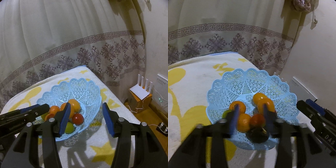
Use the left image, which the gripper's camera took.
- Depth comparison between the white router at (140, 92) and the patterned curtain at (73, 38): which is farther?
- the white router
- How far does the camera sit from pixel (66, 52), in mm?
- 534 mm
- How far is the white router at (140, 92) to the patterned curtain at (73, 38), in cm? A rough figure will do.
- 84 cm
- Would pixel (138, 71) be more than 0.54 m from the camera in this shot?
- yes
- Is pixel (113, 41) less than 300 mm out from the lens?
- no
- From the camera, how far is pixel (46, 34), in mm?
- 434 mm
